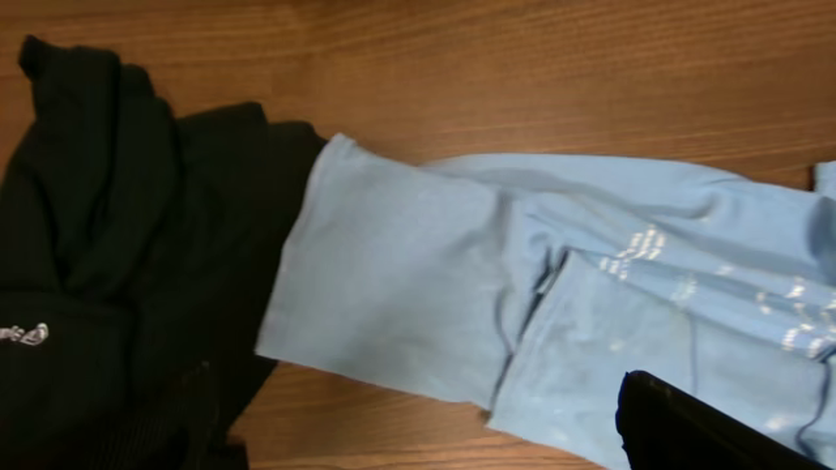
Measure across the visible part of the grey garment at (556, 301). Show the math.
True span ~ 23.7 cm
Opposite edges: (524, 436), (591, 157)
Apparent span = sqrt((591 - 524)**2 + (436 - 157)**2) = 287 px
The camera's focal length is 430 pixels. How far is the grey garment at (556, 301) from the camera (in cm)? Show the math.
Distance from the camera = focal length * true span / apparent span = 430 * 23.7 / 287 = 35.5 cm
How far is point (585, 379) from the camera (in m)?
0.346
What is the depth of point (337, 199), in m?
0.350
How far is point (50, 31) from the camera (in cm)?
35.2
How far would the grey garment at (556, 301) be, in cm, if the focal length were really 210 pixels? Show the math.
Distance from the camera = focal length * true span / apparent span = 210 * 23.7 / 287 = 17.3 cm
